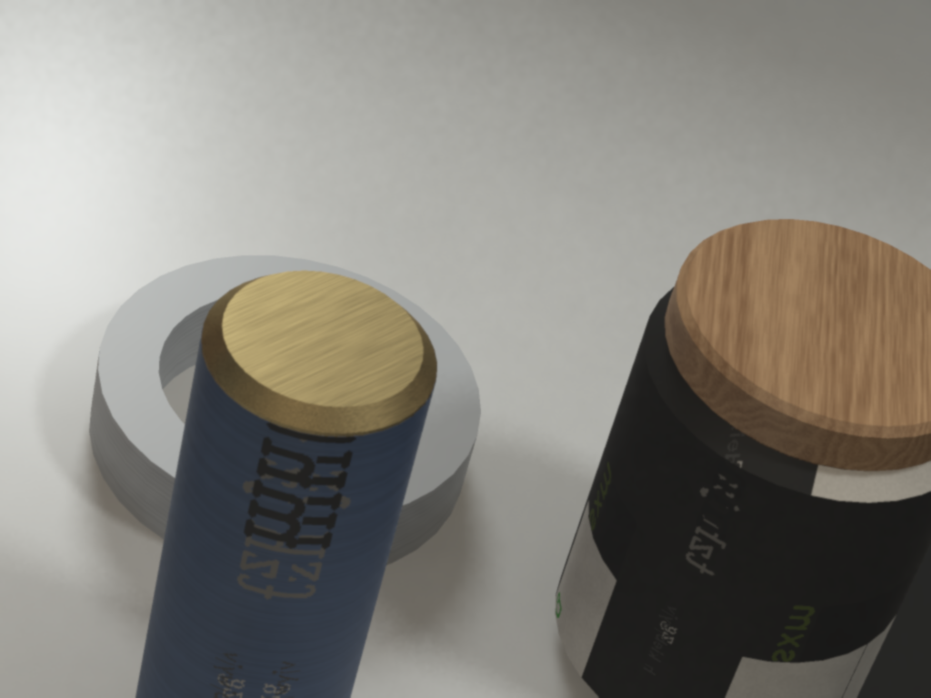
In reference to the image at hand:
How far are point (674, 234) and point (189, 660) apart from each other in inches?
11.87

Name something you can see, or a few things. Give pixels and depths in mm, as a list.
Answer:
- can (286, 489): 523 mm

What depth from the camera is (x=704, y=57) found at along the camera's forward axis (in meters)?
0.899

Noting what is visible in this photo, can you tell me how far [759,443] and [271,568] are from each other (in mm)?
122

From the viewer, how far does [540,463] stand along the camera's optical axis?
712mm

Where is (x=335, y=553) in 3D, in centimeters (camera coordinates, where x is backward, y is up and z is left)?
(-53.9, -4.6, 2.9)

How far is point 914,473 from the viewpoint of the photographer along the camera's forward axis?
1.896 feet

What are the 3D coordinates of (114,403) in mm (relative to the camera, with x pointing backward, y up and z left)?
(-659, -15, 97)

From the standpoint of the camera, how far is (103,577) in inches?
25.31

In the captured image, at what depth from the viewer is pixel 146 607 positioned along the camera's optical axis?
2.094ft

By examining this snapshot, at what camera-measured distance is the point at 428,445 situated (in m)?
0.673

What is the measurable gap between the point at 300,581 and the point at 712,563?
0.110 meters

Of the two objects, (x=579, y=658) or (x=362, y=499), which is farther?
(x=579, y=658)

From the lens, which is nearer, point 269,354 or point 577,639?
point 269,354

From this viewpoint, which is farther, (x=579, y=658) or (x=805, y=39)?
(x=805, y=39)

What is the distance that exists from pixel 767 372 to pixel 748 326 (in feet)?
0.053

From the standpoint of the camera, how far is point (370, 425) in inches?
20.29

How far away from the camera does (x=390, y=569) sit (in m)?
0.667
